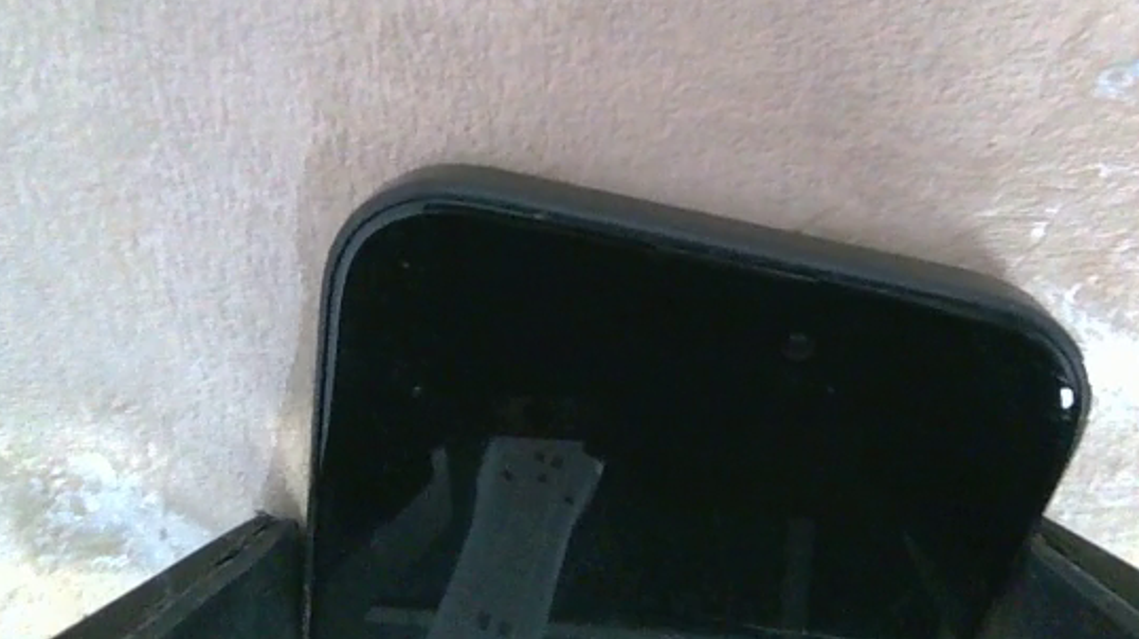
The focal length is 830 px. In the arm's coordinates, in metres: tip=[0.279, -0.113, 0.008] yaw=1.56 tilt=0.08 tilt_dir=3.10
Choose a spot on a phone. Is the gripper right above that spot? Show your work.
Phone: pixel (682, 489)
Spot straight below the gripper: (638, 557)
Error right in the image ≈ 0.004 m
Error up in the image ≈ 0.014 m
Image right, in the arm's axes = (cos(yaw), sin(yaw)) = (cos(1.56), sin(1.56)) = (0.011, 1.000)
Image up, in the arm's axes = (-sin(yaw), cos(yaw)) = (-1.000, 0.011)
Move = error right × image right + error up × image up = 0.004 × (0.011, 1.000) + 0.014 × (-1.000, 0.011) = (-0.014, 0.004) m
Goal = tip + move = (0.279, -0.113) + (-0.014, 0.004) = (0.265, -0.109) m
Length of the move = √((-0.014)² + 0.004²) = 0.015 m
Lined up (within 0.02 m)? 0.015 < 0.02, so yes
